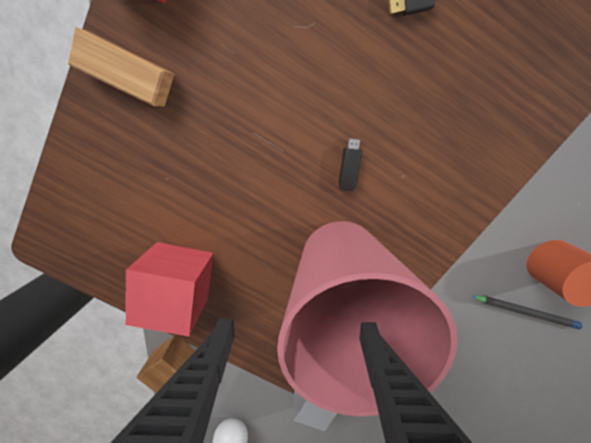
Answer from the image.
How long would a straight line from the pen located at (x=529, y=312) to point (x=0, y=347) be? 61.0 centimeters.
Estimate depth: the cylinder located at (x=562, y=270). 22.4 centimeters.
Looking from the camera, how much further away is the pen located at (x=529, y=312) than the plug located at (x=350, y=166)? 4.2 centimeters.
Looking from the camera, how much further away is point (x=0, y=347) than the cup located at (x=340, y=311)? 15.3 centimeters.
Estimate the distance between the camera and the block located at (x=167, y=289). 21.6 centimeters.
